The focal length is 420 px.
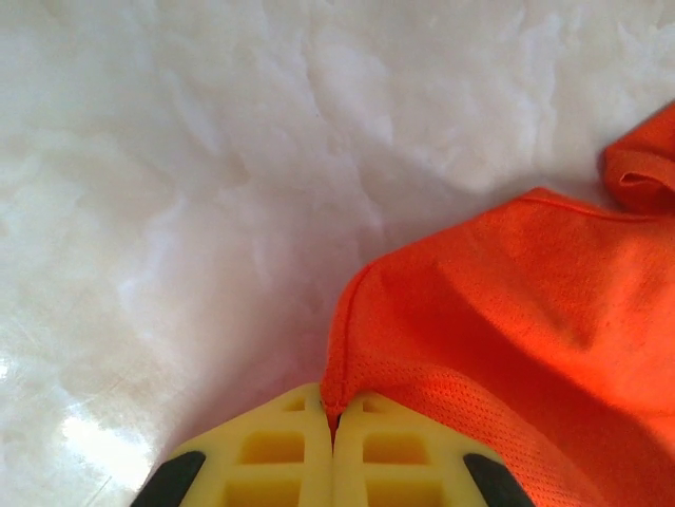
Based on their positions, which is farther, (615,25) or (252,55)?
(615,25)

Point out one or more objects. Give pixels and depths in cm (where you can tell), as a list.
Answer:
- mesh cloth (527, 317)
- pale table (211, 158): 14.1 cm

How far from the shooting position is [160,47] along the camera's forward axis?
0.133 metres

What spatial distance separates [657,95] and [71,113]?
246mm

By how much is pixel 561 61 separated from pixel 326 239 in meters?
0.129

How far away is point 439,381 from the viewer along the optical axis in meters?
0.109

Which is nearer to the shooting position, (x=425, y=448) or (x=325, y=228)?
(x=425, y=448)

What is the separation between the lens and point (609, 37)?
18.2 cm

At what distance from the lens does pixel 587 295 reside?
0.494 ft

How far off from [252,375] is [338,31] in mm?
129

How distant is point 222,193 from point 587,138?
16.2 centimetres

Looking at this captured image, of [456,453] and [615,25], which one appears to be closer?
[456,453]

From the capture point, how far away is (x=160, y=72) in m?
0.134

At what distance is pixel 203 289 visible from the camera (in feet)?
0.475

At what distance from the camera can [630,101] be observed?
189 millimetres

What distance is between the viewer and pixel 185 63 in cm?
13.5

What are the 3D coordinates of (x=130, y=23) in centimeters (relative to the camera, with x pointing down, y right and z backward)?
(-7.4, -6.3, -13.0)

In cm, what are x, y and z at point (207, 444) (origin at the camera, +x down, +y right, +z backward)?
(3.0, -2.0, -6.6)
